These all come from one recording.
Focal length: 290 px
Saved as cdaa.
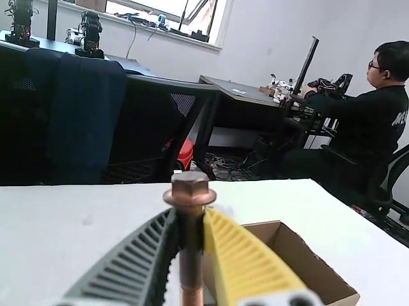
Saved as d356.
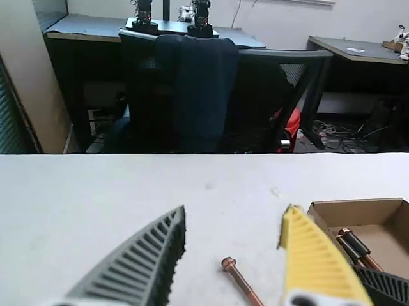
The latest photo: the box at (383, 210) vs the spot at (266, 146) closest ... the box at (383, 210)
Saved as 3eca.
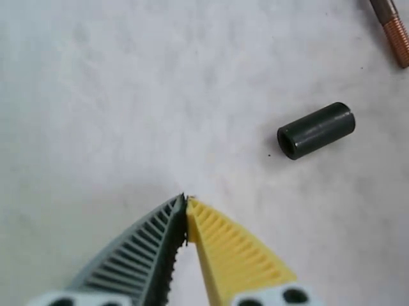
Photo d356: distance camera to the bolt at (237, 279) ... 0.347 m
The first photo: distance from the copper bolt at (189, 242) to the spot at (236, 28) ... 3.105 m
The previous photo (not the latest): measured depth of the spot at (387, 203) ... 0.480 m
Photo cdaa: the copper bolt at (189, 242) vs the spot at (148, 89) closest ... the copper bolt at (189, 242)
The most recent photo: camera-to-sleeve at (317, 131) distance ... 0.145 m
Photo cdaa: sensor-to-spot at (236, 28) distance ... 2.917 m
